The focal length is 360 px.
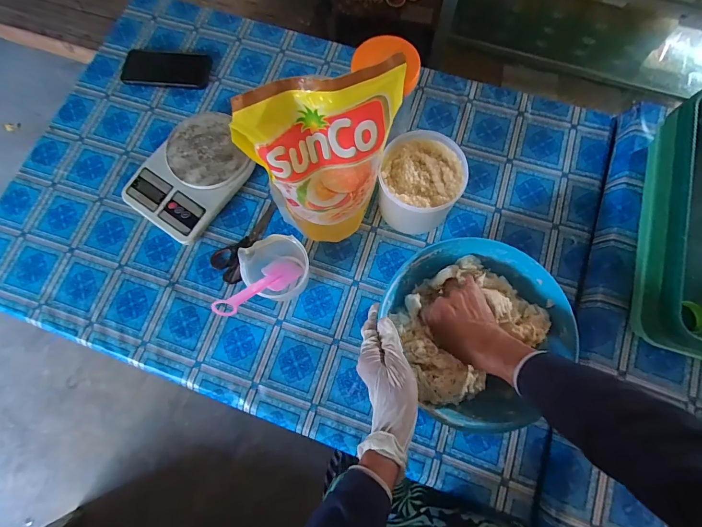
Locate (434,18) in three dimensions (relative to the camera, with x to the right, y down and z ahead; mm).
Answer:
(228, -670, 982)

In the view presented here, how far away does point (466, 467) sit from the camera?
19.79 inches

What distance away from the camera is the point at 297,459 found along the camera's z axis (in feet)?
4.074

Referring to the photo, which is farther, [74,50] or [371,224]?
[74,50]

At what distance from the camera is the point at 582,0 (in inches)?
42.16

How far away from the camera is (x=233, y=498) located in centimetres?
113.4

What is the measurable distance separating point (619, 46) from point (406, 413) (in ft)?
4.421

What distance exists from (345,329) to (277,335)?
108mm

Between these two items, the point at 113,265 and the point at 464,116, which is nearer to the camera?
the point at 113,265

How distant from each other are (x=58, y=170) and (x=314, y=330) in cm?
53.8

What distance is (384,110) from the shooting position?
0.395 m

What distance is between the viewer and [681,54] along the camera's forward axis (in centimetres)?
113.2

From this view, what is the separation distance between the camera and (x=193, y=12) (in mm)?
720

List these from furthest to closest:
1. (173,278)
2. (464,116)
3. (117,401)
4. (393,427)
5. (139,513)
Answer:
1. (117,401)
2. (139,513)
3. (464,116)
4. (173,278)
5. (393,427)

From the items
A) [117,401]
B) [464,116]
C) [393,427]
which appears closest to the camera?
[393,427]

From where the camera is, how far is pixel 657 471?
26.8 centimetres

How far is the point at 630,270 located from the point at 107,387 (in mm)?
1447

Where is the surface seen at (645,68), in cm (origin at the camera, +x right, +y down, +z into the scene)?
(95.5, -63.2, 116.0)

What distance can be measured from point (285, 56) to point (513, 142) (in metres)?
0.462

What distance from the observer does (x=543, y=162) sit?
623mm

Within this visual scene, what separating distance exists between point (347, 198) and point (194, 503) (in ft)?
3.655

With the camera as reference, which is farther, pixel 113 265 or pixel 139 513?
pixel 139 513

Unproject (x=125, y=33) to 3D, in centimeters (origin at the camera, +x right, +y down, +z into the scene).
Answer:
(-45.0, -45.9, 71.5)
